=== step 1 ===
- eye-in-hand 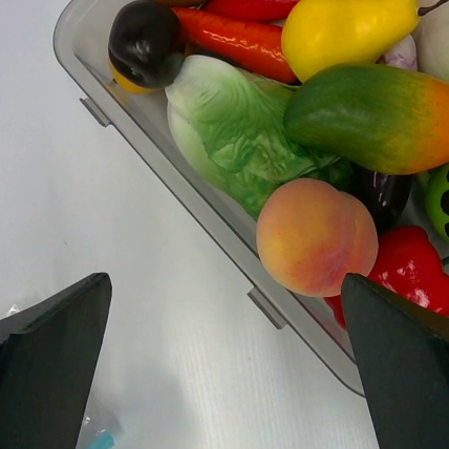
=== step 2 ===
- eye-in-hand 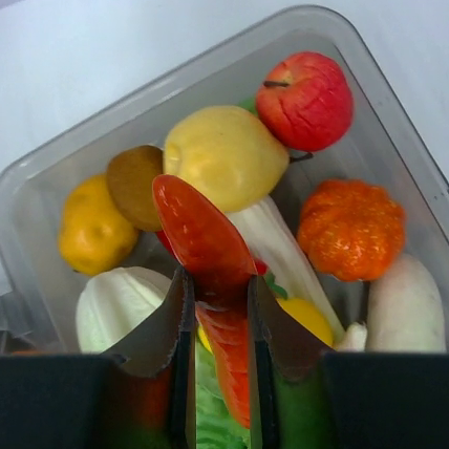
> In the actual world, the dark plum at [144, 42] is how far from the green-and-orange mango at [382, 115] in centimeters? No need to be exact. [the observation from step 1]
That's roughly 19 cm.
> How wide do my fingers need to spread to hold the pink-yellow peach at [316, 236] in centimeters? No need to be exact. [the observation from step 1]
It's about 8 cm across.
